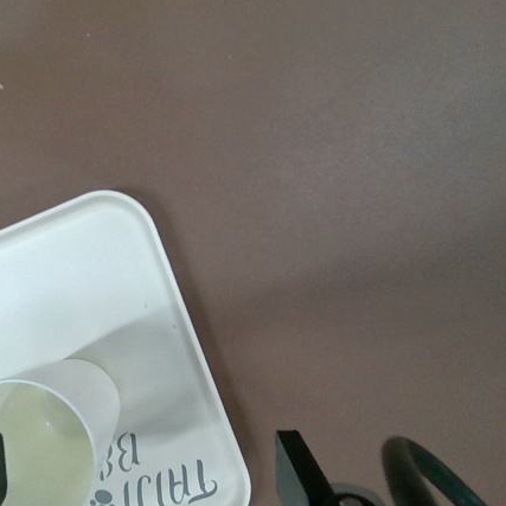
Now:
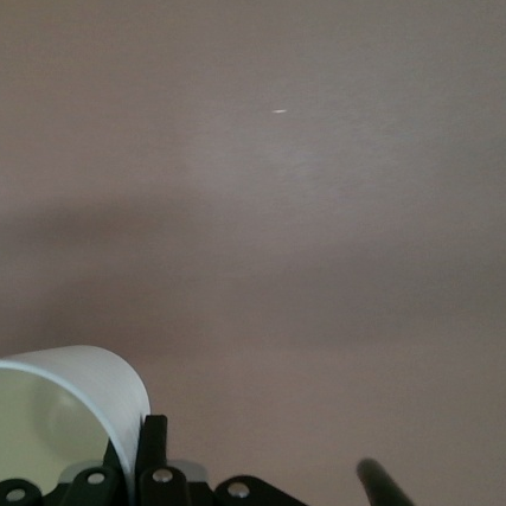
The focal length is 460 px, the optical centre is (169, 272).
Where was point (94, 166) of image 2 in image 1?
[424, 31]
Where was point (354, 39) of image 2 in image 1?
out of view
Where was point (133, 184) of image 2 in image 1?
[484, 35]
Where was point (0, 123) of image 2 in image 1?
[290, 21]
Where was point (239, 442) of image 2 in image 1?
out of view
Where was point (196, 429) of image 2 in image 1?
out of view
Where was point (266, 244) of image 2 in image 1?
out of view
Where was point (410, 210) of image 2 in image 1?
out of view
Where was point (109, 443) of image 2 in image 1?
on the gripper
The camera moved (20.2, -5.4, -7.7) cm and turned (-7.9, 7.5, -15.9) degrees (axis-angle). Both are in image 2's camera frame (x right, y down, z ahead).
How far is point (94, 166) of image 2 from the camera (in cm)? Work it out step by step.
Same point in image 1: (424, 31)
Lens distortion: small
With the camera's turn undone = (424, 31) rotated by (7.9, -7.5, 15.9) degrees = (429, 40)
Disparity in x = 429 - 94 = 335 px
Pixels from centre = 429 - 169 = 260 px
Depth = (focal length × move right - pixels from centre × move ahead) / disparity = (460 × 20.2 - 260 × (-7.7)) / 335 = (9292 - (-2002)) / 335 = 11294 / 335 = 33.7 cm
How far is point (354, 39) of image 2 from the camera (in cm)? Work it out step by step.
Same point in image 1: out of view, so can't triangulate
Depth by eye ≈ 31.2 cm
